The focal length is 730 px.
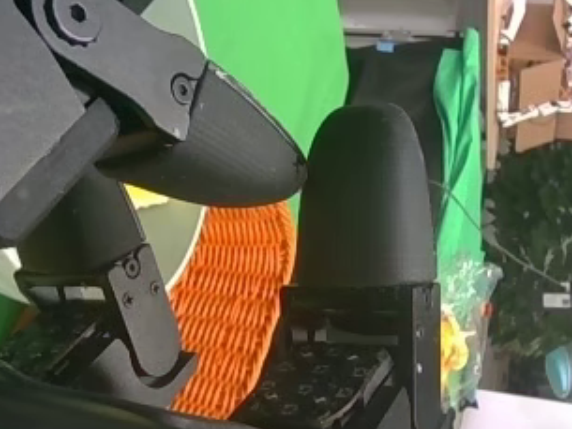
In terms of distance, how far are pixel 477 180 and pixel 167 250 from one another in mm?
1103

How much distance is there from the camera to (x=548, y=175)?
4008mm

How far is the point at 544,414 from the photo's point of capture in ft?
6.13

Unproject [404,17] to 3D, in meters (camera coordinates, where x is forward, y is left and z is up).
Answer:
(2.226, -0.354, 0.580)

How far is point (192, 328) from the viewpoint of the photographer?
21.80 inches

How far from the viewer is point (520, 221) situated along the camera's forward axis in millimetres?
4075

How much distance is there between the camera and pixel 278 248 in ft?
1.94

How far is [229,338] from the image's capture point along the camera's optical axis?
21.69 inches

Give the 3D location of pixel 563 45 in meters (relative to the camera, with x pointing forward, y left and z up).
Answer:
(2.187, -0.828, 0.500)

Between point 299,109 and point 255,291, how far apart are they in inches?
11.34

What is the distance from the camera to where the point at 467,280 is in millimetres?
1131

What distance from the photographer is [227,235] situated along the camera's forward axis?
1.971 feet

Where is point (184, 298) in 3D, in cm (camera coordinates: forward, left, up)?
(57.2, 7.8, -6.7)

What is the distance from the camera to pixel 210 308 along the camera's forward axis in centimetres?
56.8
